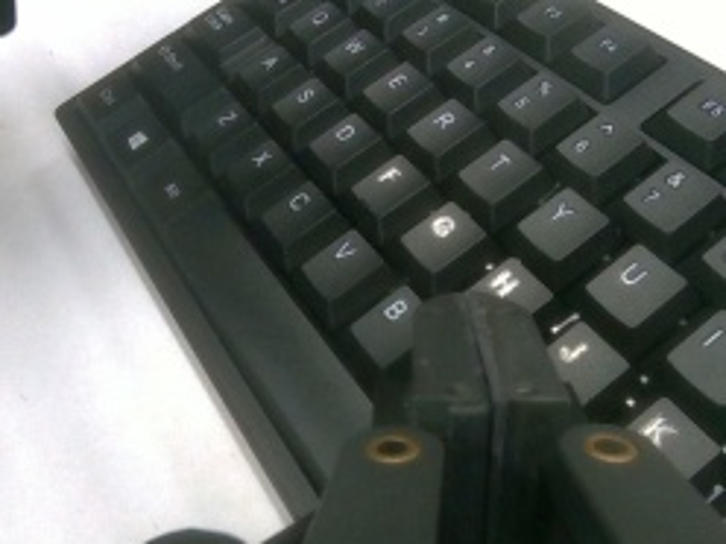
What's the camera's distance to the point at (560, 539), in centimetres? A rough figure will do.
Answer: 7 centimetres
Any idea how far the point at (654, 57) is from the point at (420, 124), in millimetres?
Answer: 55 millimetres
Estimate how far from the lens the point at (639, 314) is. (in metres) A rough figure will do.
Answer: 0.11 metres
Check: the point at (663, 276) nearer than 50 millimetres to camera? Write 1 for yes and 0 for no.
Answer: 0
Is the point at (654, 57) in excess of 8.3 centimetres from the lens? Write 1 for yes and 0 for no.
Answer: 1
